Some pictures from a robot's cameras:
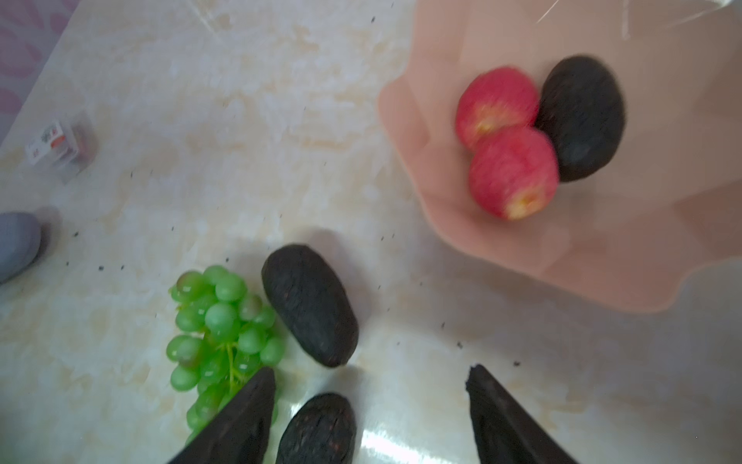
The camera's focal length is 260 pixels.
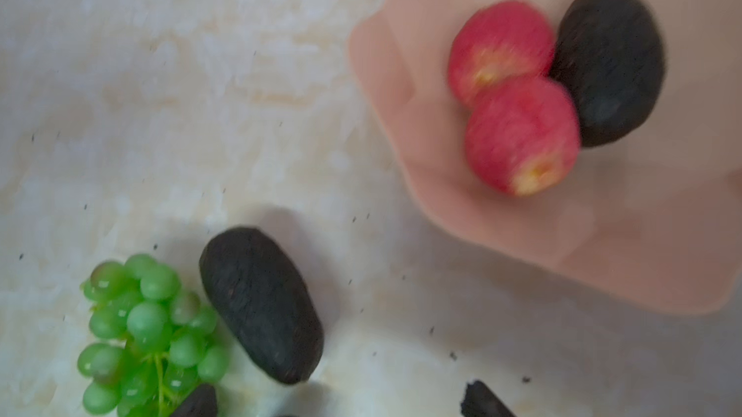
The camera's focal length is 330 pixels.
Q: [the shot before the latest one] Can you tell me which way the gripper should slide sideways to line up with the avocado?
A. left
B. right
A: B.
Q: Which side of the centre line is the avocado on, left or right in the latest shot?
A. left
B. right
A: B.
